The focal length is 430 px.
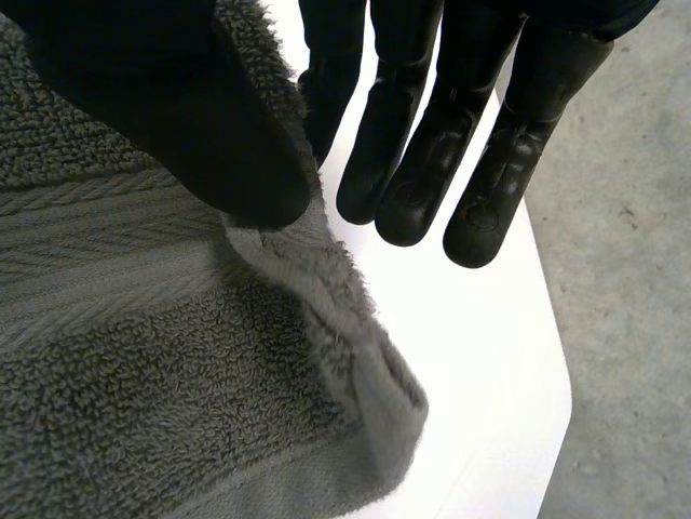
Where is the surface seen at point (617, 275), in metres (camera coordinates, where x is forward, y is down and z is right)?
(0.509, 0.023, 0.332)

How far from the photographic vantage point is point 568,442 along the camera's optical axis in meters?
0.589

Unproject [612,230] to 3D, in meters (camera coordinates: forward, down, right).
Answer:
(0.501, -0.030, 0.322)

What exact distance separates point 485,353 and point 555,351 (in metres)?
0.206

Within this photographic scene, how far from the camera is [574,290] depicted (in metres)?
0.541

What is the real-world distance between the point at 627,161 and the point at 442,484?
16.07 inches

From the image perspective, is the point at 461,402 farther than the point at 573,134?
No

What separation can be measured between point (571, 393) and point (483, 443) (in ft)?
0.931

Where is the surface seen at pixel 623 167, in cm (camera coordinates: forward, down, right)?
(48.0, -10.1, 32.1)

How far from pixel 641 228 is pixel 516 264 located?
0.152m

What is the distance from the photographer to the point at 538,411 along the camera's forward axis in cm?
46.2

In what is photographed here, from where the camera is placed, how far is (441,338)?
0.339m

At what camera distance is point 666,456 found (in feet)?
1.709

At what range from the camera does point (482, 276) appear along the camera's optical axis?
1.334 feet

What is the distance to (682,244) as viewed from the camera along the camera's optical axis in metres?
0.465

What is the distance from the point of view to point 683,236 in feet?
1.517

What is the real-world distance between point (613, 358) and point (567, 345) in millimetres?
54

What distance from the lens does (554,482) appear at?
615mm

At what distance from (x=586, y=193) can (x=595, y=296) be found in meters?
0.130

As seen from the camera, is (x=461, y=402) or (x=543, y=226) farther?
(x=543, y=226)

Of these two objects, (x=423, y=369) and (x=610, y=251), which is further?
(x=610, y=251)
